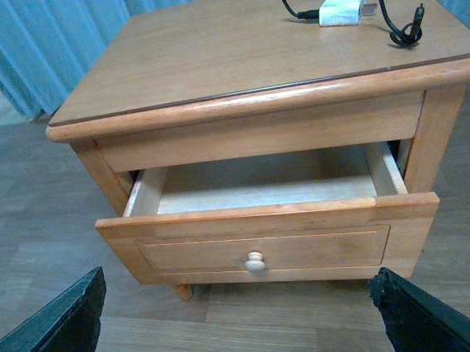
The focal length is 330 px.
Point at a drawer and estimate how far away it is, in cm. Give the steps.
Position in the image: (330, 213)
Endpoints: (96, 226), (436, 206)
Apparent size = √((436 - 96)² + (226 - 206)²) = 341 px
Physical size ≈ 35.7 cm
Distance from the camera = focal length × physical size / apparent size = 330 × 35.7 / 341 = 34.5 cm
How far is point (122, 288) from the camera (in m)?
0.808
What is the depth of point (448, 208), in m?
0.724
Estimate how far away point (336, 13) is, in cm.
38.2
